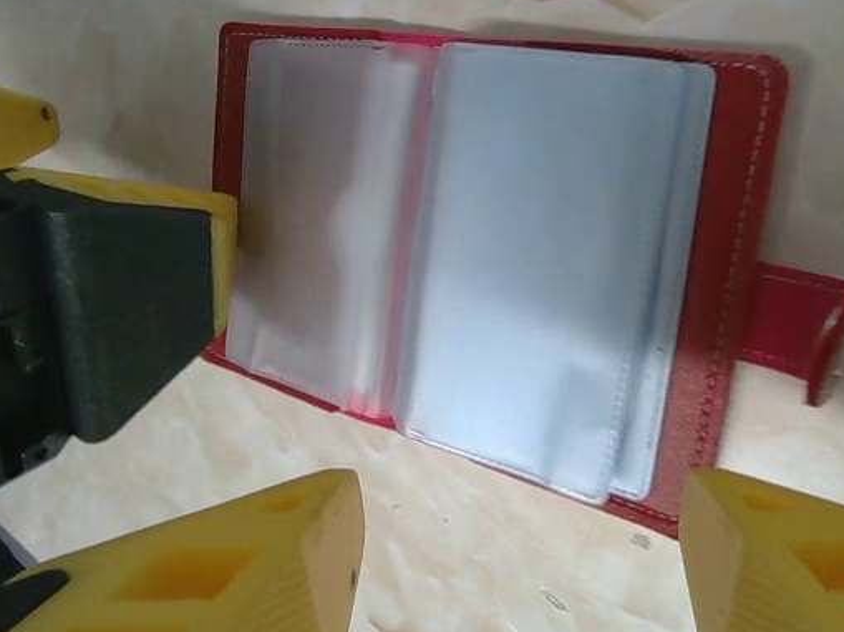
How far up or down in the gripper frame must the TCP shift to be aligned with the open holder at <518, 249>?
0.005 m up
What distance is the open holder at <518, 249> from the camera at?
0.157 m
